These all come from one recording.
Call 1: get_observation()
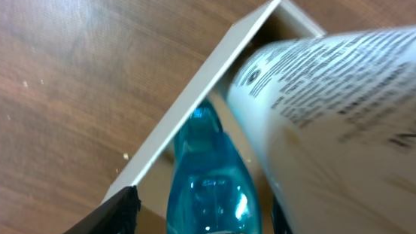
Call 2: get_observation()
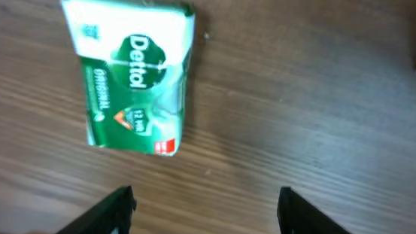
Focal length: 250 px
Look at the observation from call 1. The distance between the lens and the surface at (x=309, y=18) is twenty centimetres.
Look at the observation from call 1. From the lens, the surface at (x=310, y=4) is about twenty centimetres away.
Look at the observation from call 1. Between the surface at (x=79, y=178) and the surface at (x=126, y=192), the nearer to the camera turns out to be the surface at (x=126, y=192).
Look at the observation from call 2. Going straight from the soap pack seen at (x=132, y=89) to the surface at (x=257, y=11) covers seven centimetres.
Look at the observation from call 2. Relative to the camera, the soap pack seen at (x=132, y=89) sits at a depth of twelve centimetres.
